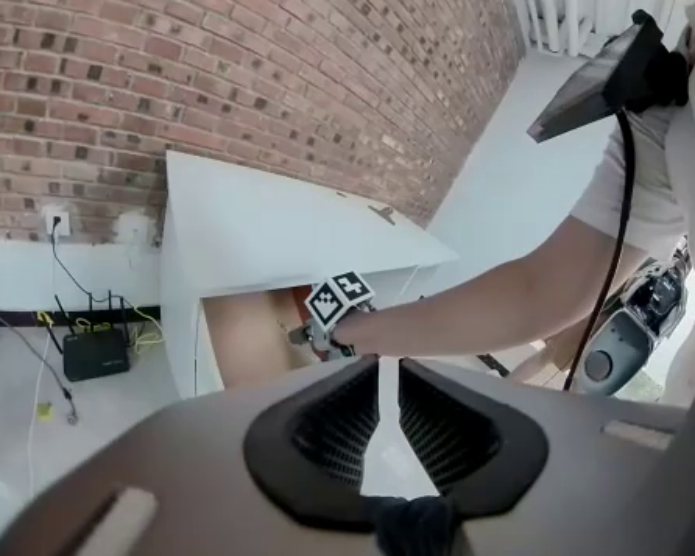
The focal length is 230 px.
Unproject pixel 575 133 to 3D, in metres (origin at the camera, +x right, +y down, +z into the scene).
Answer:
(1.697, -1.056, 1.047)

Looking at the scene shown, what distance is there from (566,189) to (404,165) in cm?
127.3

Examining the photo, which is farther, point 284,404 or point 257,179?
point 257,179

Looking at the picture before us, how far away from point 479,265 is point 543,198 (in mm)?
753

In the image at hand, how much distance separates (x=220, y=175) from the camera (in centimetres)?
63.0

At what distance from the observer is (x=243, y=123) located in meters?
0.70

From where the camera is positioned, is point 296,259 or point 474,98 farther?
point 474,98

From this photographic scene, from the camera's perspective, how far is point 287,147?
85.2 centimetres

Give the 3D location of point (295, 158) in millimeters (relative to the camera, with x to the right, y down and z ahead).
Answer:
(-231, -493, 904)

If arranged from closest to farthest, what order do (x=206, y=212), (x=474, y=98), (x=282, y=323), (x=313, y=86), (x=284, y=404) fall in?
(x=284, y=404), (x=206, y=212), (x=282, y=323), (x=313, y=86), (x=474, y=98)

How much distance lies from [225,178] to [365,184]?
2.612ft

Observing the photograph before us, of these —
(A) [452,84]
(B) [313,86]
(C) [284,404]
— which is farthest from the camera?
(A) [452,84]

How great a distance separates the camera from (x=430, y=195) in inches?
67.07

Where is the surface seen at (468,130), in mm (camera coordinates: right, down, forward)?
(893, -1115, 1400)

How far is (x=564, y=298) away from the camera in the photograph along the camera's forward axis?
0.19 metres

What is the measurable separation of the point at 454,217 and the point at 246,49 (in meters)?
1.85

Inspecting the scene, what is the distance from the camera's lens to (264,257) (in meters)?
0.43

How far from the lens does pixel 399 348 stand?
308mm

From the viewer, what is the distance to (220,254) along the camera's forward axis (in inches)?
14.87

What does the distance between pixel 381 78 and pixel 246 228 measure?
3.025 feet

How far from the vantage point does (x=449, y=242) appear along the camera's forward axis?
1913mm

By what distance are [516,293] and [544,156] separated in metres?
1.92

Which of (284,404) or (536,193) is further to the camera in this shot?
(536,193)
